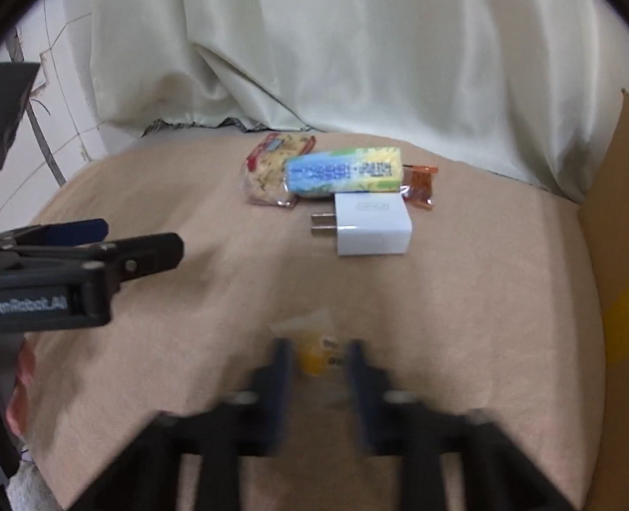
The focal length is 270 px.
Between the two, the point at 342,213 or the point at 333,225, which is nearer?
the point at 342,213

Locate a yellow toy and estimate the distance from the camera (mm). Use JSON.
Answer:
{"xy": [316, 352], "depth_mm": 115}

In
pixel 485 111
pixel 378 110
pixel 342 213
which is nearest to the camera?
pixel 342 213

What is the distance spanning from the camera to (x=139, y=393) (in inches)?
4.46

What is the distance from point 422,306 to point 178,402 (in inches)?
5.65

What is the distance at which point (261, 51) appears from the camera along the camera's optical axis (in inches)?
9.51

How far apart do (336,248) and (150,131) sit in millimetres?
500

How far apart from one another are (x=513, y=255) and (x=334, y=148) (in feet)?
0.653

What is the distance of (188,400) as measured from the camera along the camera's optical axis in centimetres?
11.2

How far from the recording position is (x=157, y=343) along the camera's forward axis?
135 mm

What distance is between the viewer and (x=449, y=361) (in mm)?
116

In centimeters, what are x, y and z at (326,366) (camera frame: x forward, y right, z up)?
(11.8, 0.6, -5.2)

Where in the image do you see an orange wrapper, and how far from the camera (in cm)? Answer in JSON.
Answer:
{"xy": [419, 183], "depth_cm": 20.2}

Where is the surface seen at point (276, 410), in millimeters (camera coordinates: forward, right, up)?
(73, -12, -48)

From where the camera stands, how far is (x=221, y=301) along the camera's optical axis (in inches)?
6.01

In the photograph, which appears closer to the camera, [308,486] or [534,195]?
[308,486]

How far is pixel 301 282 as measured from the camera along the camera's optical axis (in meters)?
0.157

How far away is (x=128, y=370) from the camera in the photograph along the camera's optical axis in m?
0.123

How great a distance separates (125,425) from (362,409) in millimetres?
133
